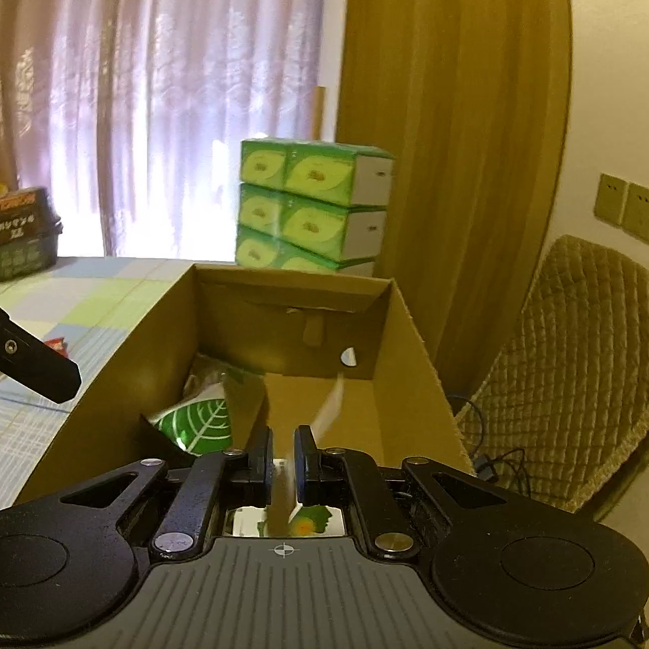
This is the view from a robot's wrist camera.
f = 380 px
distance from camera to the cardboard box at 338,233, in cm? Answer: I'd estimate 49.7cm.
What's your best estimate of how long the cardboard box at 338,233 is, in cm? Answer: Maybe 16.1cm.
